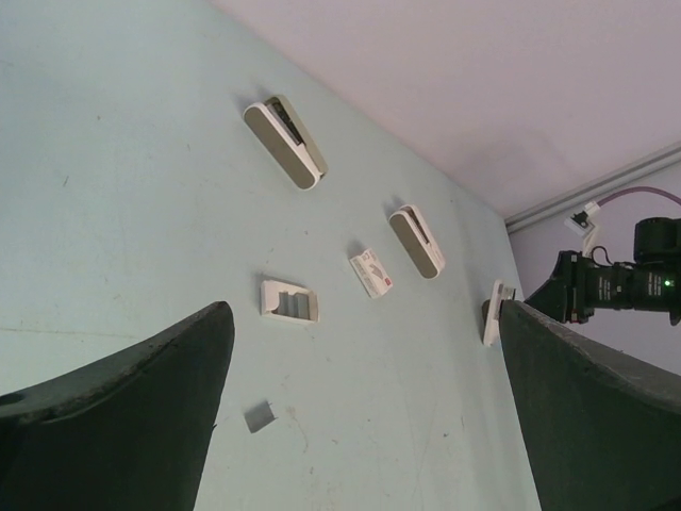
Of pixel [184, 326] and pixel [189, 134], nearest the camera position is pixel [184, 326].
Of pixel [484, 283] and pixel [203, 329], nearest the camera position is pixel [203, 329].
Of pixel [366, 183] and pixel [424, 148], nearest the camera position is pixel [366, 183].
